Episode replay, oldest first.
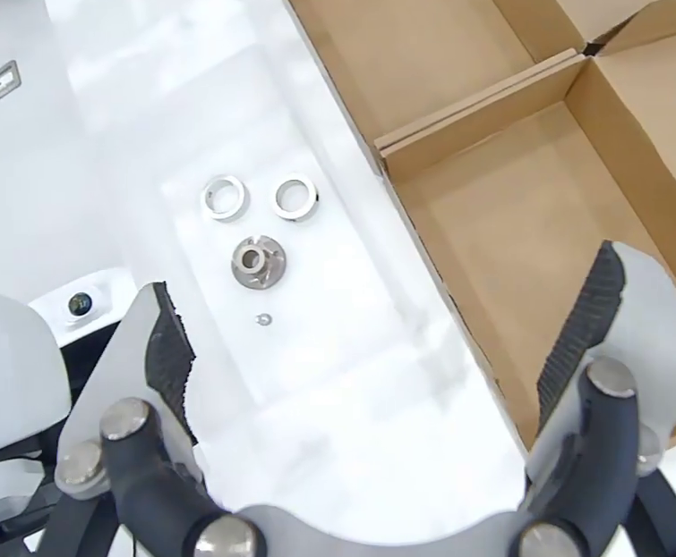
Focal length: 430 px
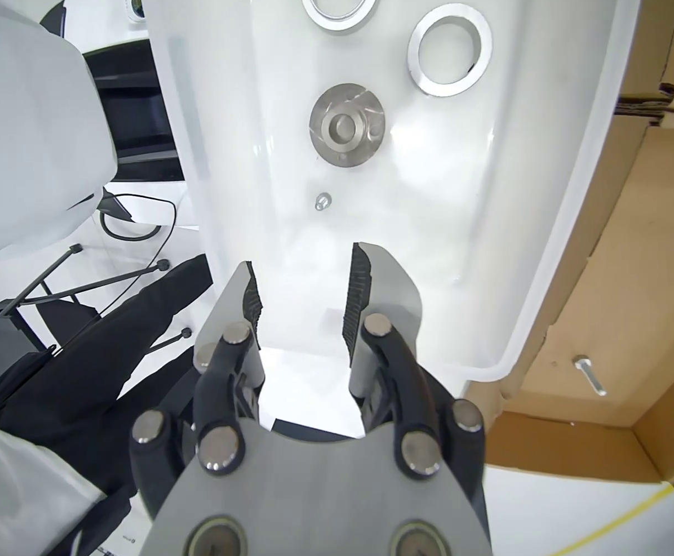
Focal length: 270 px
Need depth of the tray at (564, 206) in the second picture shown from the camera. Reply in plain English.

The tray at (564, 206) in the second picture shown has a depth from the camera of 113 millimetres.

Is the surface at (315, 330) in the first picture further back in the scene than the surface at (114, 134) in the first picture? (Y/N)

N.

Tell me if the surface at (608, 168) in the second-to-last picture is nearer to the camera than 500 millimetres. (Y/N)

Y.

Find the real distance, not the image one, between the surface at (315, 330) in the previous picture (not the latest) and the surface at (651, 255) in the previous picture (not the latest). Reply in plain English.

As the crow flies, the surface at (315, 330) in the previous picture (not the latest) to the surface at (651, 255) in the previous picture (not the latest) is 339 millimetres.

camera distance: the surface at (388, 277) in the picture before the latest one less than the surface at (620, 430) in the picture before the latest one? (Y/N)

N.

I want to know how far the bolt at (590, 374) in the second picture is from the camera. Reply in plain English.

Measured from the camera, the bolt at (590, 374) in the second picture is 251 millimetres away.

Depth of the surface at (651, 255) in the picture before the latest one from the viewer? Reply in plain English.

The surface at (651, 255) in the picture before the latest one has a depth from the camera of 372 millimetres.

